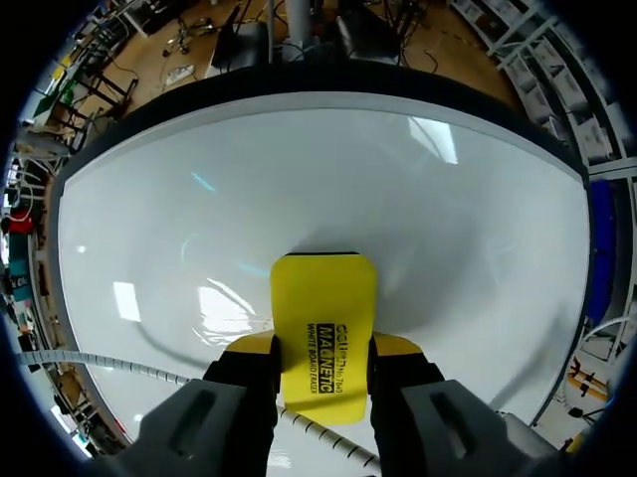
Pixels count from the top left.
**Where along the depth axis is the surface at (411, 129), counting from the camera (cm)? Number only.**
11.9

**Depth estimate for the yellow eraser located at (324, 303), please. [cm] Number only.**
8.6

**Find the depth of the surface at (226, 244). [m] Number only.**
0.119

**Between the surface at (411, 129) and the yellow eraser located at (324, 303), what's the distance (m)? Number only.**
0.123

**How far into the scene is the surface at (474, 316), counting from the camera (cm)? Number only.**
12.3

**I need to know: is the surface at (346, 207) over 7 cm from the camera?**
Yes.

